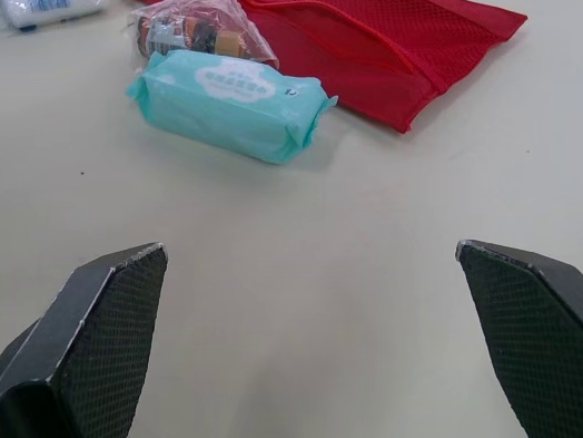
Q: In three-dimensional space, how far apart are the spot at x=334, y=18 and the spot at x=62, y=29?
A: About 17.8 cm.
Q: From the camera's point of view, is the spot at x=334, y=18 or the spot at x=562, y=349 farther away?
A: The spot at x=334, y=18.
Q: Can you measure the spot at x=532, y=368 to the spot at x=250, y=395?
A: About 7.9 cm.
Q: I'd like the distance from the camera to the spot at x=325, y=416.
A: About 12.4 cm.
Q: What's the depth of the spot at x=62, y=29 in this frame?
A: About 28.0 cm.
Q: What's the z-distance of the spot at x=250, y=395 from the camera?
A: About 12.6 cm.
